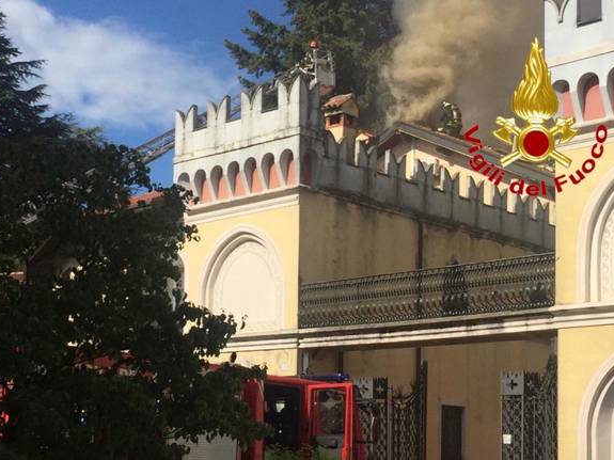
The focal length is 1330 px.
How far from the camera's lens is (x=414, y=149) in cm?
4980

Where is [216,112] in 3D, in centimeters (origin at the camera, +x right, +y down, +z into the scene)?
(-232, -300, 3407)

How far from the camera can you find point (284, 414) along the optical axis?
2317 centimetres

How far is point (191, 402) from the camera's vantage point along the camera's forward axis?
1761 cm

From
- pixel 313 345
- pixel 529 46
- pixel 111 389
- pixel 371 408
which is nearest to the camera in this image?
pixel 111 389

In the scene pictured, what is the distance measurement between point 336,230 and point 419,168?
385 cm

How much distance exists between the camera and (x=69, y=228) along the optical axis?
58.9 feet

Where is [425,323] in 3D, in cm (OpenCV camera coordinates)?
(259, 205, 2909)

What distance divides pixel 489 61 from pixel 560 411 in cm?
3612

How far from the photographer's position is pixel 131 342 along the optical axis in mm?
17723

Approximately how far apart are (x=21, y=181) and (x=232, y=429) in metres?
4.29

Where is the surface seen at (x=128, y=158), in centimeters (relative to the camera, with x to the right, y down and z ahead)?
(-250, -100, 1872)

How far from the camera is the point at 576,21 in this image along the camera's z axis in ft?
86.6

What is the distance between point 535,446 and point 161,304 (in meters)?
12.1

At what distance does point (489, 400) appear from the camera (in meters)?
35.5

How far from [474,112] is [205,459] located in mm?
40714

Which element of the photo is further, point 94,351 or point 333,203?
point 333,203

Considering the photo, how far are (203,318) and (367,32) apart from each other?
4487 centimetres

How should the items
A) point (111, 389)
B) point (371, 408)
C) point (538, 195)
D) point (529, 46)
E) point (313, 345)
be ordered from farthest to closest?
point (529, 46) → point (538, 195) → point (313, 345) → point (371, 408) → point (111, 389)

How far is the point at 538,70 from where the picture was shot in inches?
1051

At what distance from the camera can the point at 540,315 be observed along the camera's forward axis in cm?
2649

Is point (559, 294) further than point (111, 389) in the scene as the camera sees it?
Yes

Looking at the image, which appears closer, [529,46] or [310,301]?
[310,301]
